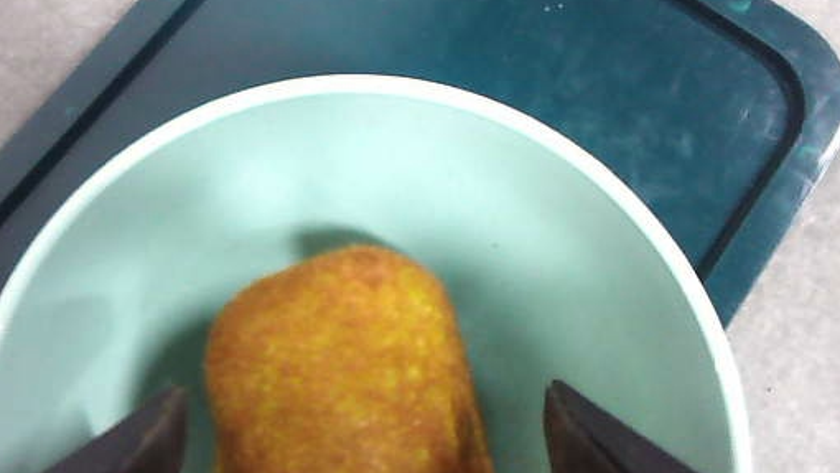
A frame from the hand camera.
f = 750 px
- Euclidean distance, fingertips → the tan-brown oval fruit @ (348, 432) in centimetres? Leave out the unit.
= 0.9
